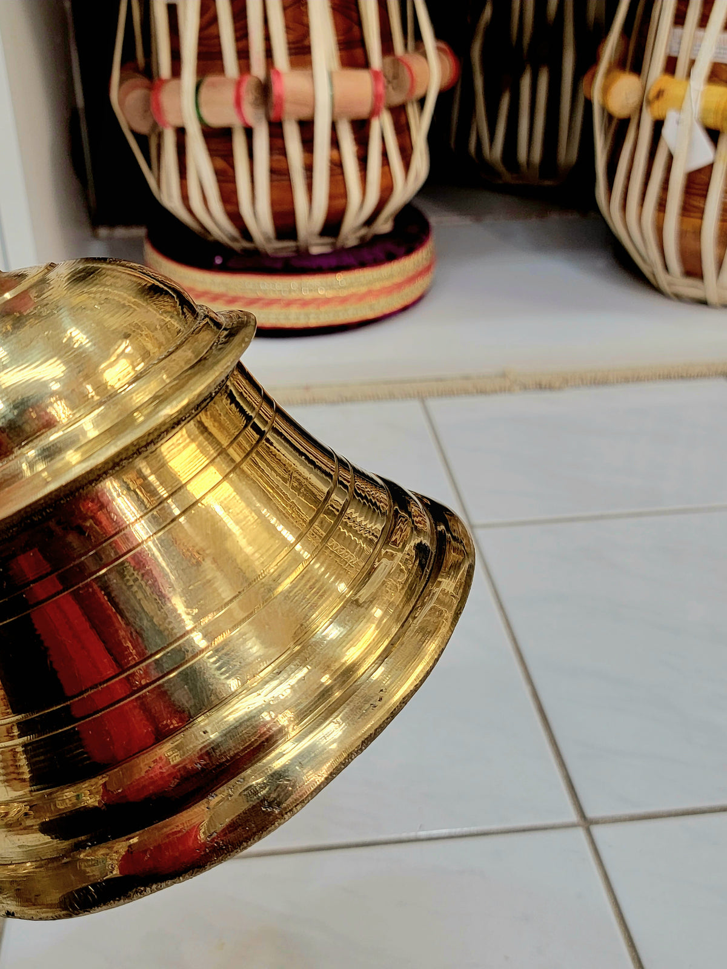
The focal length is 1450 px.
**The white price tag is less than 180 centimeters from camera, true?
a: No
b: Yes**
b

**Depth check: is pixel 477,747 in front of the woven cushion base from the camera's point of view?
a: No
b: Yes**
b

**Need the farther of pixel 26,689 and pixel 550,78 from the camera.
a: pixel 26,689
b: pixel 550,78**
b

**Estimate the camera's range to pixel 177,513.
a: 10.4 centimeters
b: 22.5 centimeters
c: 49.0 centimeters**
c

